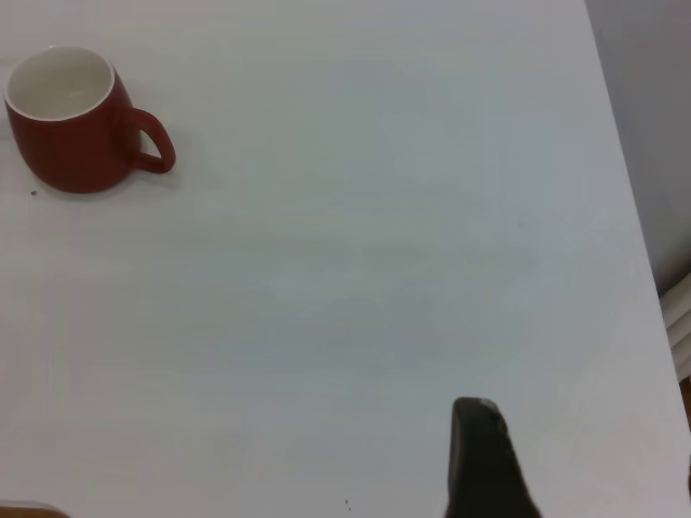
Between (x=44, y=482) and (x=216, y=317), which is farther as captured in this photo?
(x=216, y=317)

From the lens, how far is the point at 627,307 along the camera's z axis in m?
0.528

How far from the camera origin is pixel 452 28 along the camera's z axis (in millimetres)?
680

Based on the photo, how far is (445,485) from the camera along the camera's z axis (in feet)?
1.474

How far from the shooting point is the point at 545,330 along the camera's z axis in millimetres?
513

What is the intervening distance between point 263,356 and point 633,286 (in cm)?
30.4

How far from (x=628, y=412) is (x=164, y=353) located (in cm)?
34.2

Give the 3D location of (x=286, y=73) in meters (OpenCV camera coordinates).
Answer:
(-0.051, -0.183, 0.632)

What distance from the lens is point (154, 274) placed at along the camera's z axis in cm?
51.5

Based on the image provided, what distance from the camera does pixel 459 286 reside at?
1.733ft

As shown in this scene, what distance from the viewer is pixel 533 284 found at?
0.534 m

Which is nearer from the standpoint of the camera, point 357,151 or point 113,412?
point 113,412

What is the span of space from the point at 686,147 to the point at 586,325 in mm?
536

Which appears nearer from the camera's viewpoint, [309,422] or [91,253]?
[309,422]

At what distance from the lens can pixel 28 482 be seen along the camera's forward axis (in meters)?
0.432

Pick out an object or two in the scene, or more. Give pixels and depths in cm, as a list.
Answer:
- red cup (71, 130): 47.9 cm

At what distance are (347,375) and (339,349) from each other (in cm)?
2.1

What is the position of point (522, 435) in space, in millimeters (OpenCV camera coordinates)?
(130, 122, 470)
